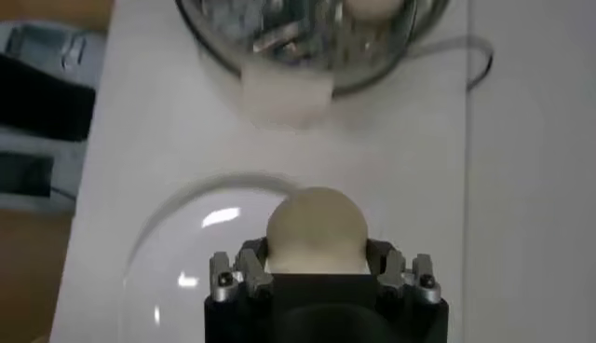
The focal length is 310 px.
how much farther the point at 453,327 is than the point at 292,260: 26.3 cm.
how much farther the point at 232,140 is than the point at 575,192: 11.8 cm.
how much farther the point at 60,23 is than the point at 167,60: 48.5 cm.
depth at the point at 188,231: 42.1 cm.
distance between the point at 167,60 and the point at 292,260: 38.4 cm.
